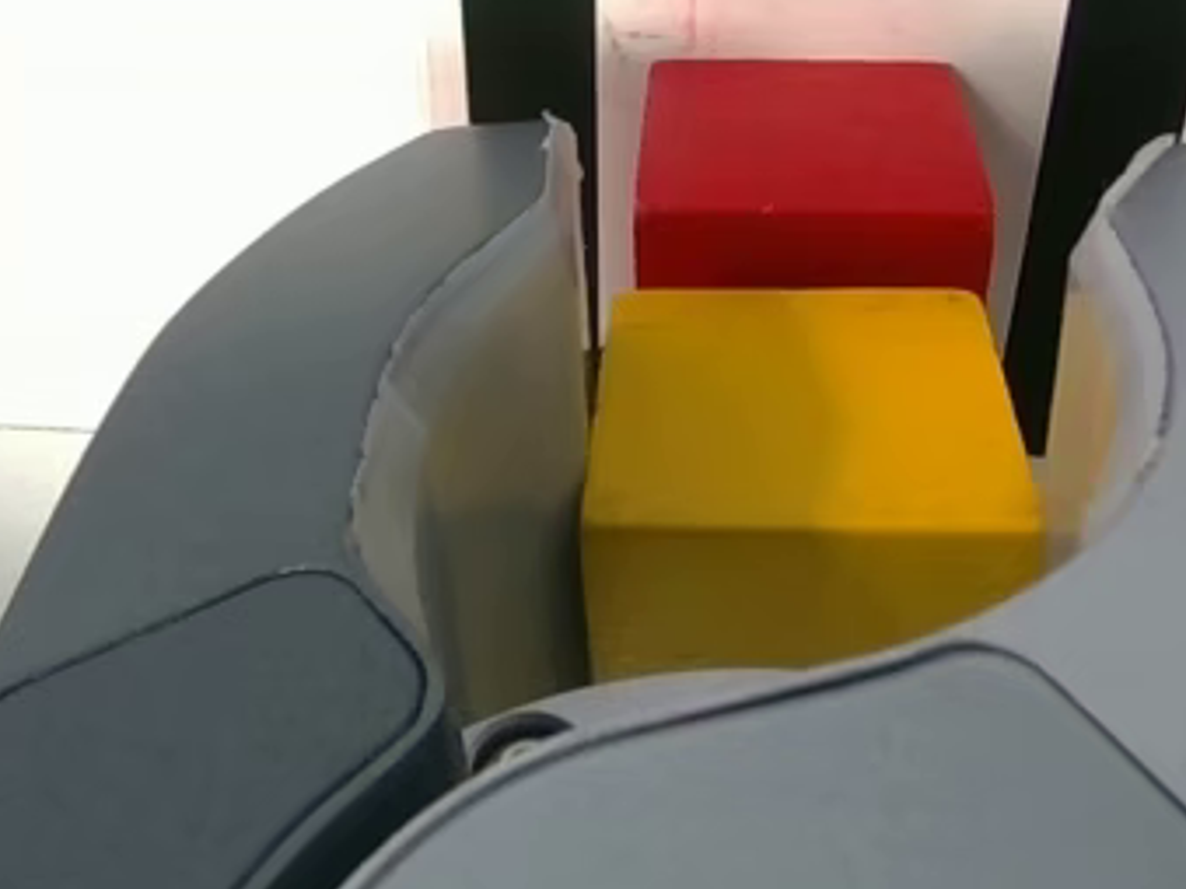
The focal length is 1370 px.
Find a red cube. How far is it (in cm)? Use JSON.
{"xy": [788, 173], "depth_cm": 15.7}
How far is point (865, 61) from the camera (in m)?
0.182
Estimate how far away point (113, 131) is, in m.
0.199
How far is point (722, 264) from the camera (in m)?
0.154
